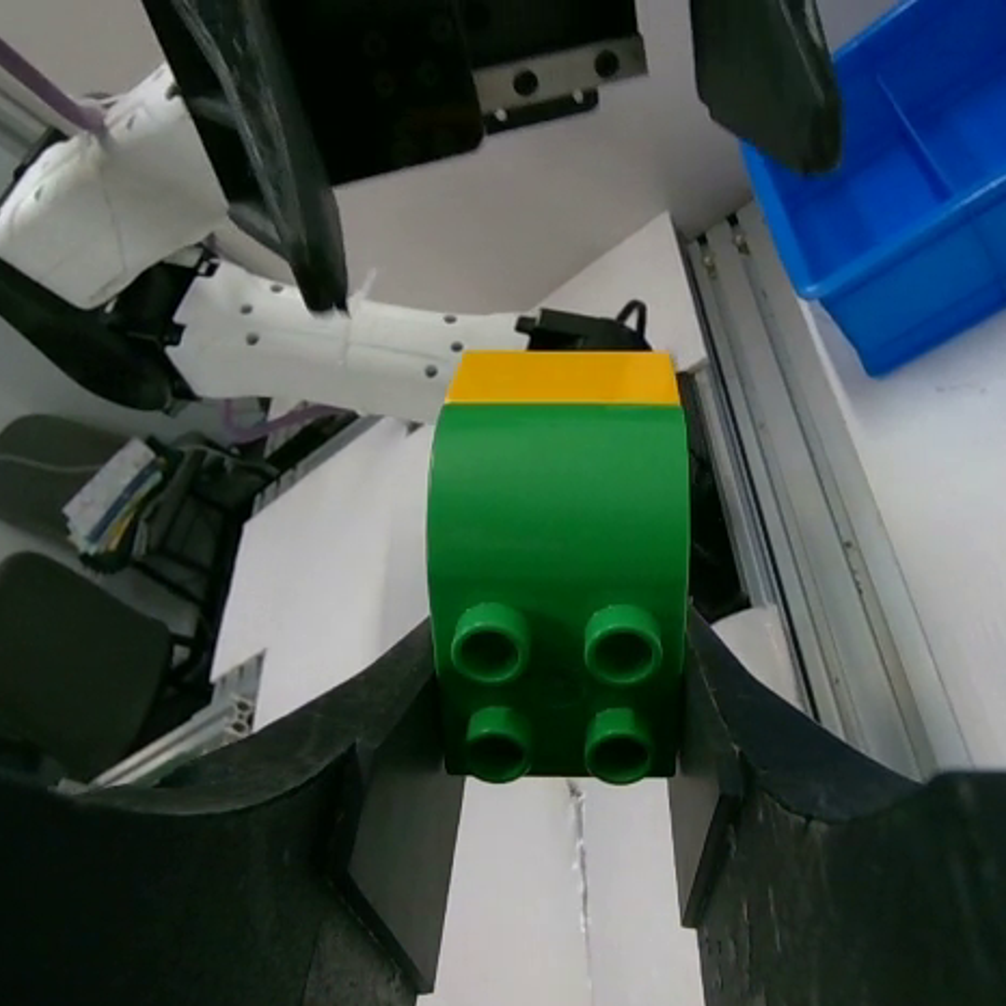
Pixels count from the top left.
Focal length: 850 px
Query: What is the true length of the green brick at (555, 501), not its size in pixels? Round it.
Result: 5 centimetres.
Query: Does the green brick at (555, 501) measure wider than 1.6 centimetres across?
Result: Yes.
